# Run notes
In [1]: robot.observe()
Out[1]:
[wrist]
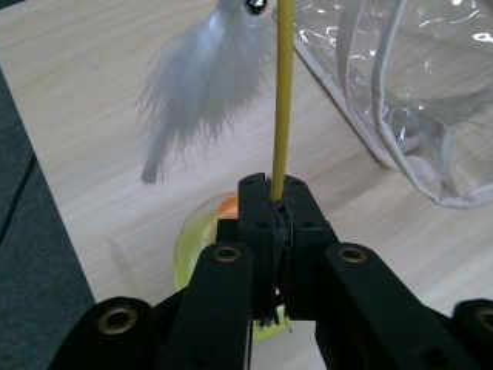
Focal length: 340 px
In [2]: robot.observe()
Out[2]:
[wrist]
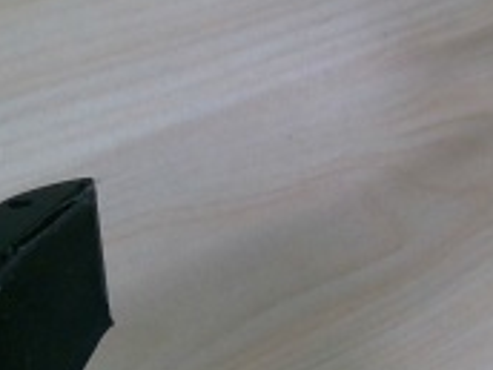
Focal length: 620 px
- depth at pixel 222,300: 18.1cm
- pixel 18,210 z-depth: 8.7cm
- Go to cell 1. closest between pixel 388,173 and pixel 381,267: Pixel 381,267
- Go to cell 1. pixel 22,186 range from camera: 92.1cm
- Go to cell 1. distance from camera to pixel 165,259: 29.2cm
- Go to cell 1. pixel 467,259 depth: 30.9cm
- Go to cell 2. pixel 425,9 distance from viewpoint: 20.1cm
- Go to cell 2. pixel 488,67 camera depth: 19.6cm
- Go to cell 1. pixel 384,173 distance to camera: 32.8cm
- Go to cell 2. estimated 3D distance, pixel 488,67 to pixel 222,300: 11.3cm
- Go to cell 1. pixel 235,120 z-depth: 33.3cm
